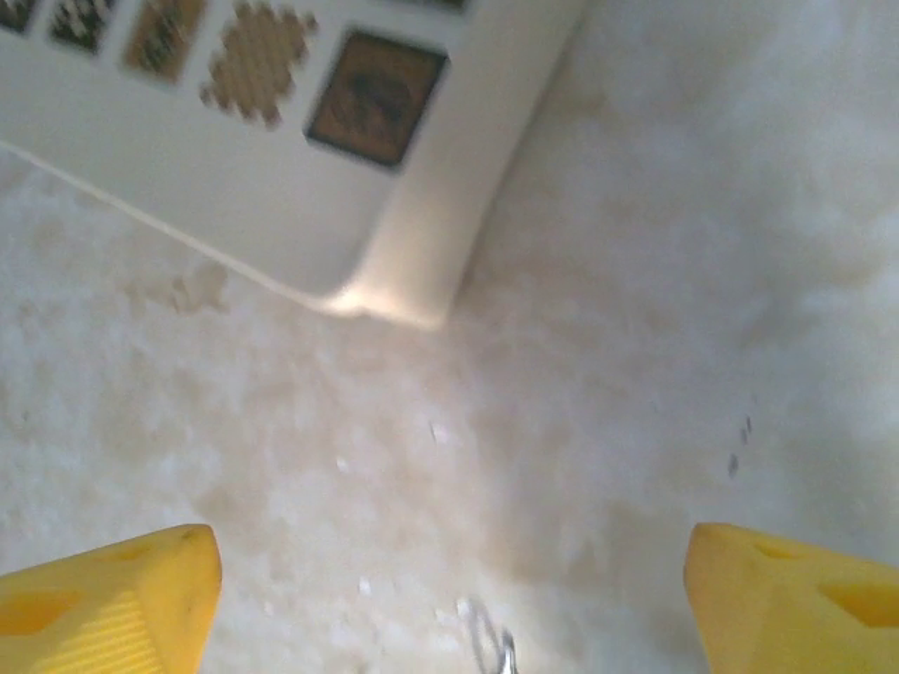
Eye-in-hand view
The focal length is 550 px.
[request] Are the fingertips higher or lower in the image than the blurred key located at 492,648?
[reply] higher
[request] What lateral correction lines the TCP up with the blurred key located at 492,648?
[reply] 1.7 cm right
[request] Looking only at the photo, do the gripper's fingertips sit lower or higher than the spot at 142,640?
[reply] higher
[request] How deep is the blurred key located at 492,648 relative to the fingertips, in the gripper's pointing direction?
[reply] 7.9 cm
